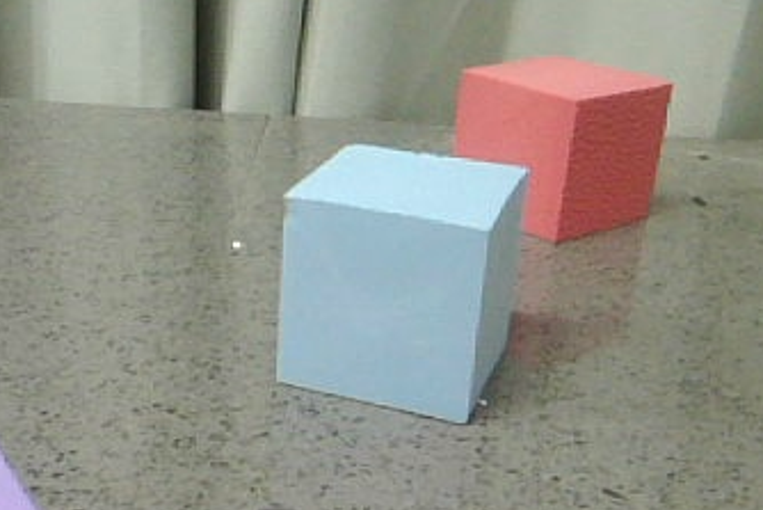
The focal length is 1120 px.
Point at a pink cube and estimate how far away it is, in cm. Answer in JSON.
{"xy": [579, 122], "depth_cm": 44.0}
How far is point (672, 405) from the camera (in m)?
0.339
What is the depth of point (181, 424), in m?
0.320
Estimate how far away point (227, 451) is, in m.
0.308
